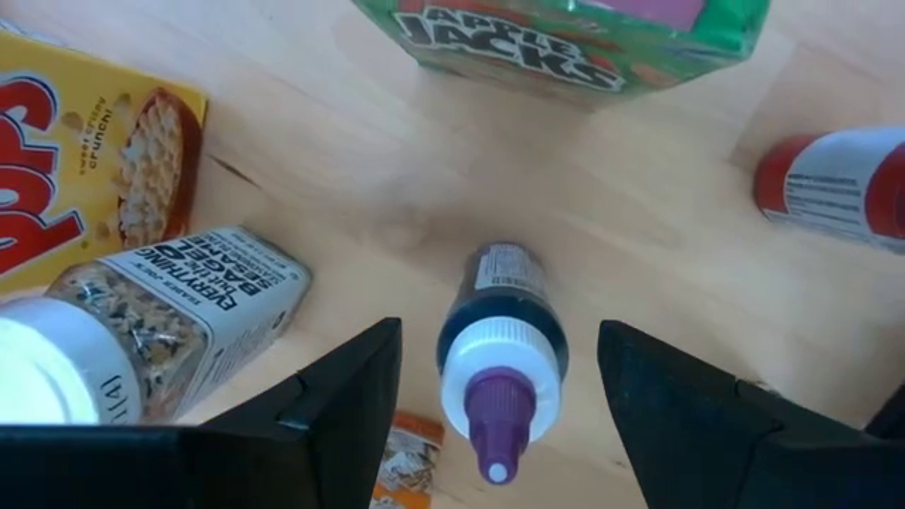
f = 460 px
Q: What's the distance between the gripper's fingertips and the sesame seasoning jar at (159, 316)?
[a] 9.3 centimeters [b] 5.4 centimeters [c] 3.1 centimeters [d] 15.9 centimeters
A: [a] 9.3 centimeters
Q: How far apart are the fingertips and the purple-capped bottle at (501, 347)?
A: 0.9 centimeters
